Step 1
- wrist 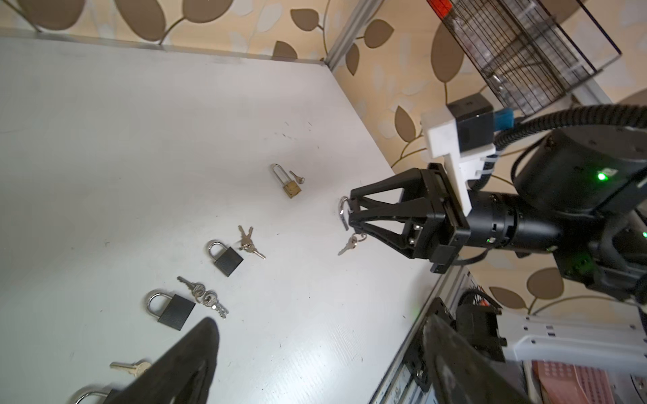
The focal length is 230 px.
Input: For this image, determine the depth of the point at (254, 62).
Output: I'd estimate 568 mm.
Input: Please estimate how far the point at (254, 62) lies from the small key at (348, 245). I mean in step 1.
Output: Approximately 483 mm.
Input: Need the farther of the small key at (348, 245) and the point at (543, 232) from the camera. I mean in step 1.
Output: The small key at (348, 245), by depth.
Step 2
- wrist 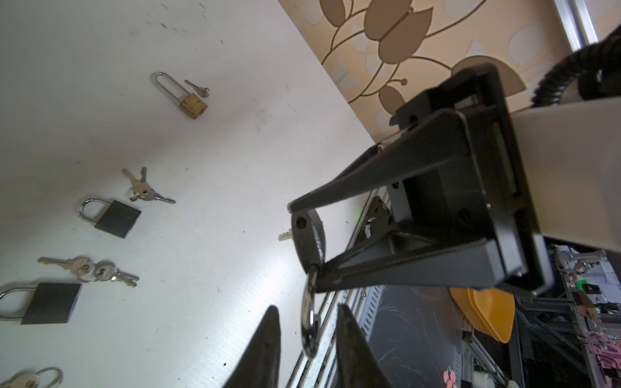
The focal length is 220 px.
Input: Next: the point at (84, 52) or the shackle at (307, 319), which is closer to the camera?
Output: The shackle at (307, 319) is nearer the lens.
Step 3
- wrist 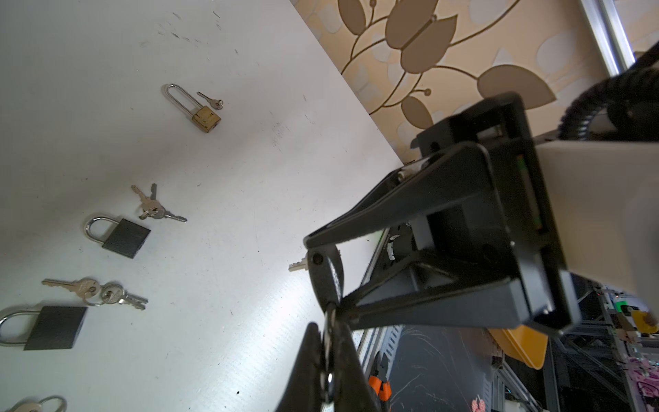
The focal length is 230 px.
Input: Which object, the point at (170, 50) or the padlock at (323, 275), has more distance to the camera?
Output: That would be the point at (170, 50).
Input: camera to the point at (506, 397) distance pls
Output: The camera is 642 mm from the point at (506, 397).
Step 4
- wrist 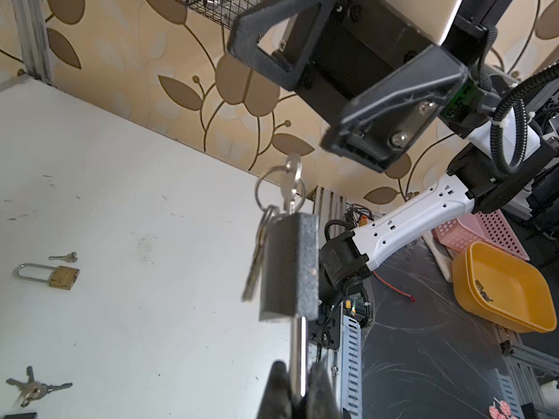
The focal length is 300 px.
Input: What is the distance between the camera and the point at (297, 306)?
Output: 80 mm.
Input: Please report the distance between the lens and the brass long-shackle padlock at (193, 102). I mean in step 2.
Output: The brass long-shackle padlock at (193, 102) sits about 328 mm away.
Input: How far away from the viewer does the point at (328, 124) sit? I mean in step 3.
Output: Roughly 507 mm.
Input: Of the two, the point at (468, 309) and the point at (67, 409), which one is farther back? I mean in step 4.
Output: That's the point at (468, 309).
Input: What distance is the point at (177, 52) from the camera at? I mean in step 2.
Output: Somewhere near 344 mm.
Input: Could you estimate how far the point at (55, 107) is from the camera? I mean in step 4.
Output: It's about 688 mm away.
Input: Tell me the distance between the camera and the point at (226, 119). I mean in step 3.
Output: I'd say 360 mm.
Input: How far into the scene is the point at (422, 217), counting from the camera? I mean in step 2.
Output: 133 mm, roughly.
